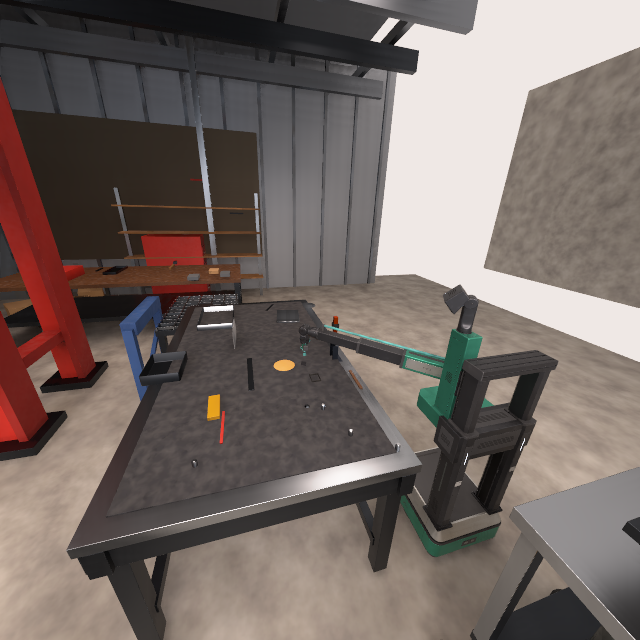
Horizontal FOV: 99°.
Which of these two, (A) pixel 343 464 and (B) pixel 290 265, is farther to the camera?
(B) pixel 290 265

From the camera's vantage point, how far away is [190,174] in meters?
5.32

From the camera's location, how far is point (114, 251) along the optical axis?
546.8 cm

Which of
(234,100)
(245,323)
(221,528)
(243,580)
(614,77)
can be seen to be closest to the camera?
(221,528)

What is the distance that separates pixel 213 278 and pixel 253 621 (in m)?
3.69

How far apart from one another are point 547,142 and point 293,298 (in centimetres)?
838.7

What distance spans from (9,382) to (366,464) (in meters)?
2.70

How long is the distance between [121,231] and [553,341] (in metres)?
7.62

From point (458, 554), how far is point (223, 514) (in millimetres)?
1493

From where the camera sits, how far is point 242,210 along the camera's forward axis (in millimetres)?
5800

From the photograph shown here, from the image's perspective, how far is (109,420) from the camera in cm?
252.6

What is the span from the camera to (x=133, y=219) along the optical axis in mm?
5353

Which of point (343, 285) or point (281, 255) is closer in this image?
point (281, 255)

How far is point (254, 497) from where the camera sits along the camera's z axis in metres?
1.04

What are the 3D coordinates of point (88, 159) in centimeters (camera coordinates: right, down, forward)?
(-411.3, -285.1, 484.8)

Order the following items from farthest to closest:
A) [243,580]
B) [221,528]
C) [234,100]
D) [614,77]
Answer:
[614,77]
[234,100]
[243,580]
[221,528]

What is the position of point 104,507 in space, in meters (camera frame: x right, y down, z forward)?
(-0.780, 0.679, 0.988)

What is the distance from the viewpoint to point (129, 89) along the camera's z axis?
4.79 m

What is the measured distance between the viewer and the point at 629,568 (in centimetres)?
67.6

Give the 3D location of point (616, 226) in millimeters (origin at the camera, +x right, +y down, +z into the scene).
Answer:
(6888, -2172, 6339)

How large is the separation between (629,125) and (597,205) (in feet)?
5.33

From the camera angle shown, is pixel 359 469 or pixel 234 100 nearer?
pixel 359 469

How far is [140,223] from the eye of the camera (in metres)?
5.41
